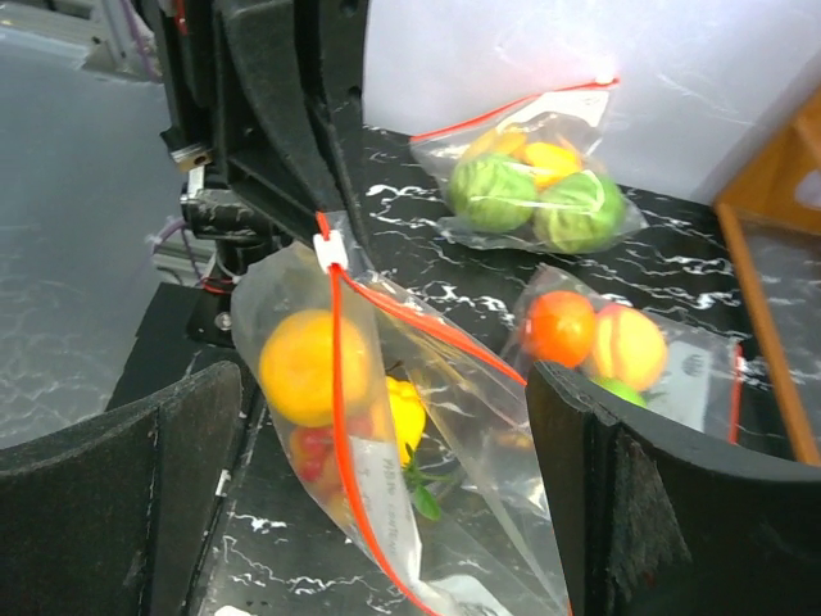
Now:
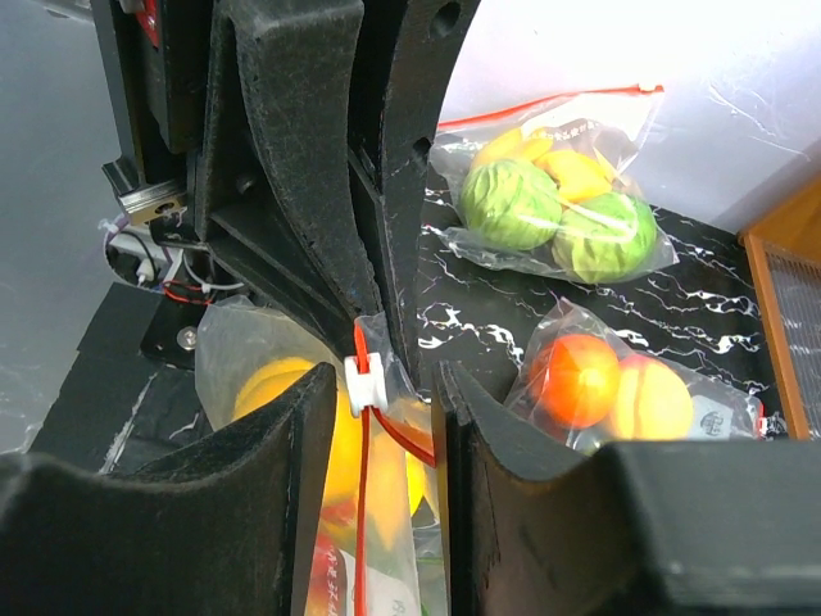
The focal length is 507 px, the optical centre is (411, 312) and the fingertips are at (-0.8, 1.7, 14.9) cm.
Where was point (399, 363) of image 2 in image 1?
[362, 250]
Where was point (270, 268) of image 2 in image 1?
[270, 193]
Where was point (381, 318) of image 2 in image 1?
[344, 215]
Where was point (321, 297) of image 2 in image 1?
[303, 206]
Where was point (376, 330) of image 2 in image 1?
[340, 224]
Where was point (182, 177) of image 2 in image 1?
[210, 138]
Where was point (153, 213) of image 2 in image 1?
[192, 163]
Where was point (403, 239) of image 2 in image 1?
[351, 155]
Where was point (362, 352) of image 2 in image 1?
[325, 228]
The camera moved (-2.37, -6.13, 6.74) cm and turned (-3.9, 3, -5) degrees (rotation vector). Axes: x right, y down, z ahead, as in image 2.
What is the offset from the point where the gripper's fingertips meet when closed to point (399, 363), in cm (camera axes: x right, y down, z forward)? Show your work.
Match in image 1: (362, 250)
Lens distortion: small
Corrected for the turn = (362, 250) rotated by (3.9, -3, 5) degrees = (342, 209)
Disparity in y = 209 - 363 = -154 px
Pixels from centre = 209 - 312 = -103 px
Depth = (focal length × move down - pixels from centre × move ahead) / disparity = (507 × (-6.13) - (-103) × 6.74) / (-154) = (-3107.91 - (-694.22)) / (-154) = -2413.69 / (-154) = 15.7 cm
Right of the camera = (x - centre x) × depth / focal length = (399 - 411) × 15.7 / 507 = -0.4 cm
Down from the camera = (y - centre y) × depth / focal length = (363 - 312) × 15.7 / 507 = 1.6 cm
Offset = (right, down, depth) - fingertips = (-0.4, 1.6, 15.7) - (-0.8, 1.7, 14.9) = (0.4, -0.1, 0.8) cm
If I closed now, would that point be between the fingertips? maybe
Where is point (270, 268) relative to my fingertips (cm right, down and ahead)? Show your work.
Match in image 1: (270, 193)
Lens distortion: small
Corrected for the turn = (270, 193) rotated by (3.9, -3, 5) degrees = (251, 140)
Disparity in y = 140 - 268 = -128 px
Pixels from centre = 140 - 312 = -172 px
Depth = (focal length × move down - pixels from centre × move ahead) / disparity = (507 × (-6.13) - (-172) × 6.74) / (-128) = (-3107.91 - (-1159.28)) / (-128) = -1948.63 / (-128) = 15.2 cm
Right of the camera = (x - centre x) × depth / focal length = (270 - 411) × 15.2 / 507 = -4.2 cm
Down from the camera = (y - centre y) × depth / focal length = (268 - 312) × 15.2 / 507 = -1.3 cm
Offset = (right, down, depth) - fingertips = (-4.2, -1.3, 15.2) - (-0.8, 1.7, 14.9) = (-3.4, -3.0, 0.3) cm
If I closed now, would that point be between the fingertips? no
